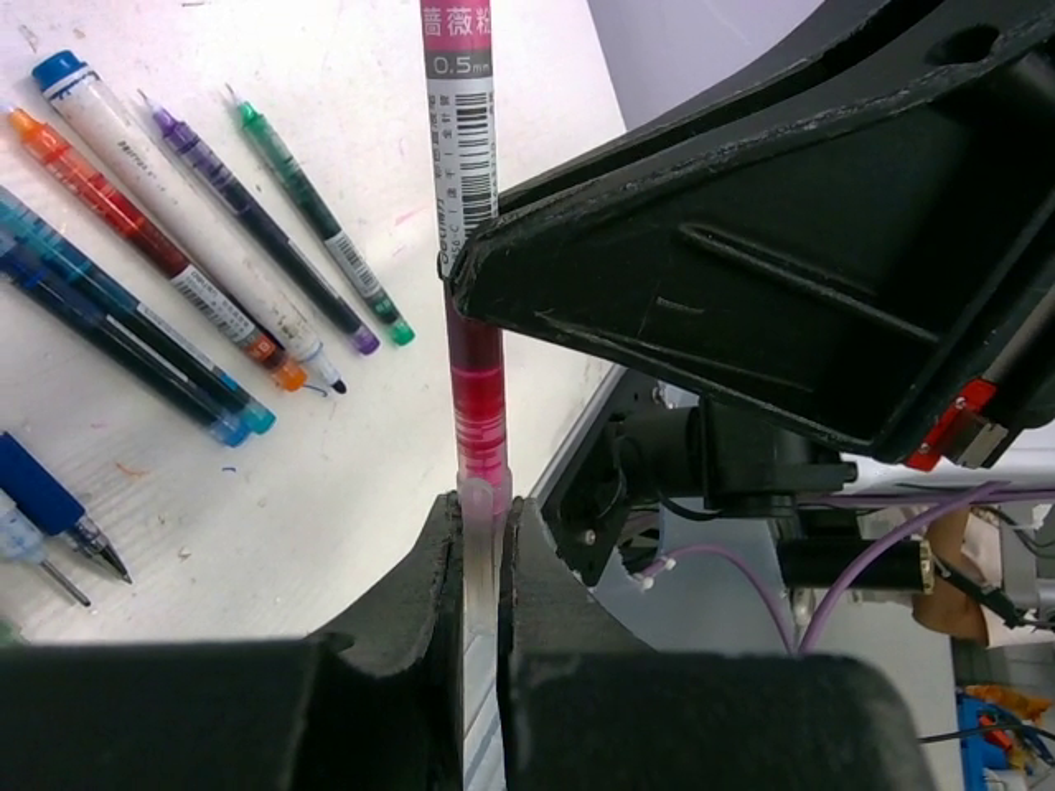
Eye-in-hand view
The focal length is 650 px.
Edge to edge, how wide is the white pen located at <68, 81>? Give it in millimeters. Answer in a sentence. The breadth of the white pen located at <68, 81> is about 15 mm.
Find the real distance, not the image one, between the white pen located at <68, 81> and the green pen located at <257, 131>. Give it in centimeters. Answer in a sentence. As the crow flies, the white pen located at <68, 81> to the green pen located at <257, 131> is 6.8 cm.
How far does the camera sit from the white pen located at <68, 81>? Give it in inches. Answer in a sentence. In this image, the depth of the white pen located at <68, 81> is roughly 7.1 in.
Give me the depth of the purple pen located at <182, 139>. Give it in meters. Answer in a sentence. The range from the camera to the purple pen located at <182, 139> is 0.213 m.
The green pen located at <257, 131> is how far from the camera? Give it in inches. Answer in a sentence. Relative to the camera, the green pen located at <257, 131> sits at a depth of 9.5 in.
